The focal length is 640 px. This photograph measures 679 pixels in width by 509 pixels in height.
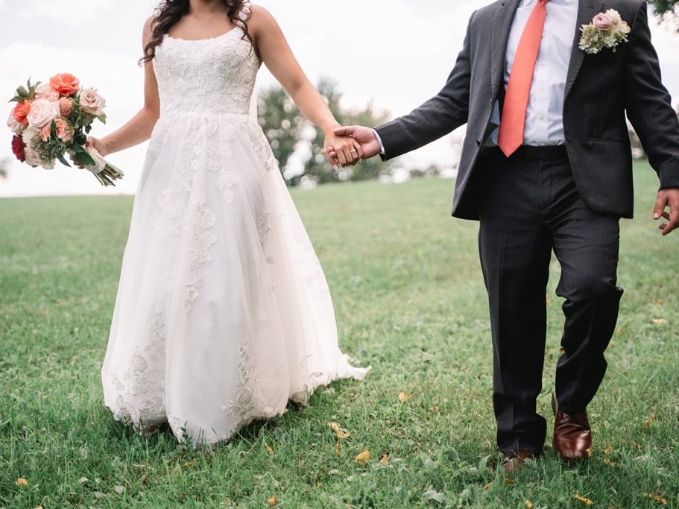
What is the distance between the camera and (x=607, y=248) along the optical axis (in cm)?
319

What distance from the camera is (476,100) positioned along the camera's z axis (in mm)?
3453

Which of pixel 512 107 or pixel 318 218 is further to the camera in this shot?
pixel 318 218

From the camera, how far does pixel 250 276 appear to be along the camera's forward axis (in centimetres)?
397

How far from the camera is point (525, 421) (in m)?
3.55

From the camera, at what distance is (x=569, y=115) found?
3172mm

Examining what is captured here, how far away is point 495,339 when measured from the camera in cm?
362

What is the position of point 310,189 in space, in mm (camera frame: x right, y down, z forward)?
(-1181, -2641, 26011)

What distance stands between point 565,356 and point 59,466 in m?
2.92

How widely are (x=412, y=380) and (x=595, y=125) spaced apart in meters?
2.59

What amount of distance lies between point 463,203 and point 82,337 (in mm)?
4663

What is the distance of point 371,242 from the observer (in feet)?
40.1

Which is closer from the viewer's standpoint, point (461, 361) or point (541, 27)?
point (541, 27)

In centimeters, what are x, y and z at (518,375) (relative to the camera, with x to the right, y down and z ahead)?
(101, 68, 358)

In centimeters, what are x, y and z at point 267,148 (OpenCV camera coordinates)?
(-48, -70, 425)

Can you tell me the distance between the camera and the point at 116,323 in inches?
168

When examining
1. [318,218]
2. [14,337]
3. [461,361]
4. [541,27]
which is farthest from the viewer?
[318,218]

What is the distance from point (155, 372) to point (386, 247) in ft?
26.1

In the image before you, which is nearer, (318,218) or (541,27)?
(541,27)

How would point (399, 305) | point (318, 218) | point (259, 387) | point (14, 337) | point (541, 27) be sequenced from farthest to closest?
point (318, 218) → point (399, 305) → point (14, 337) → point (259, 387) → point (541, 27)

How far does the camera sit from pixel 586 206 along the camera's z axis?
321 centimetres

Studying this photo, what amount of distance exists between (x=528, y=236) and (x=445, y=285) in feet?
17.7

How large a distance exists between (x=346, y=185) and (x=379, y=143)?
78.6ft
